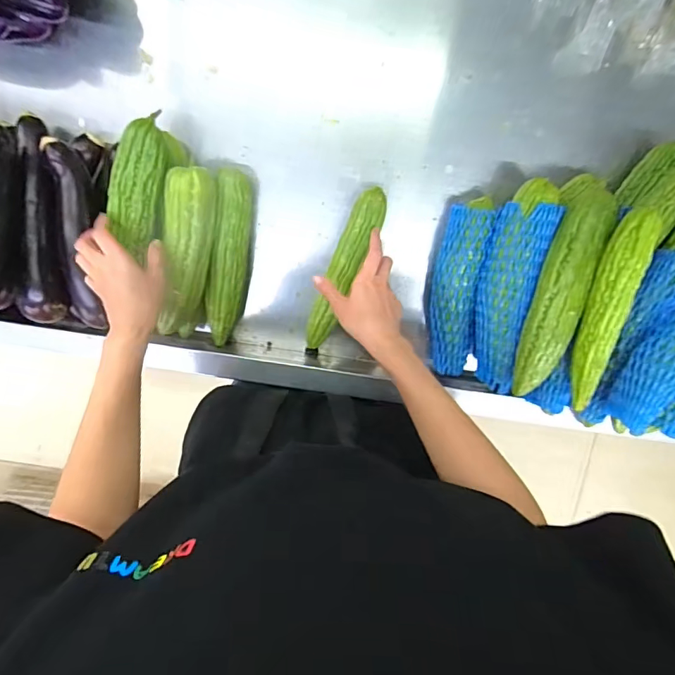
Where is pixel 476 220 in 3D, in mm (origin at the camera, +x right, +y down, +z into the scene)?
(176, -148, 573)

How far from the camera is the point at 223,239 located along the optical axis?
0.59m

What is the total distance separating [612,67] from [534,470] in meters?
1.44

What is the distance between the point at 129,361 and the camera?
0.46 meters

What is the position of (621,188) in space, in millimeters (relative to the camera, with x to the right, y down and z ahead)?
(373, -195, 595)

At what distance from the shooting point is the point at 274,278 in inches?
26.36

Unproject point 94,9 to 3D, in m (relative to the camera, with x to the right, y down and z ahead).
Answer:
(-0.312, -0.420, 0.581)

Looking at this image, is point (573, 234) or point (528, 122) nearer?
point (573, 234)

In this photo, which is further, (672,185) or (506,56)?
(506,56)

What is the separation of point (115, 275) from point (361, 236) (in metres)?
0.30

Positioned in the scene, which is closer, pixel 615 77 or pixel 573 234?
pixel 573 234

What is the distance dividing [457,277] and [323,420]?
0.26 metres

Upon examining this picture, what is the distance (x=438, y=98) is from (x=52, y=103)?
54.6cm

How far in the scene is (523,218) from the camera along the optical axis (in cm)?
54.3

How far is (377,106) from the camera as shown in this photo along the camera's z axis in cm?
59.1

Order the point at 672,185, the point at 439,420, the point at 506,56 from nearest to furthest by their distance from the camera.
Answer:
the point at 439,420
the point at 672,185
the point at 506,56

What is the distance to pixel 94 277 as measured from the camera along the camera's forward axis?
50.2 cm

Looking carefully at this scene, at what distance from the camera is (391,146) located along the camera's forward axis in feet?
2.00

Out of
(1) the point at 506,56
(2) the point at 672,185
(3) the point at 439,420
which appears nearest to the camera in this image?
(3) the point at 439,420

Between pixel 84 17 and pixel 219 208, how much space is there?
30.2 centimetres

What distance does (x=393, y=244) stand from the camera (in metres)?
0.65

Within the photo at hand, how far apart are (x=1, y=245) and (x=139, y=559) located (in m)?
0.43

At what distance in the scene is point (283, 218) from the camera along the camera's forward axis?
0.65 meters
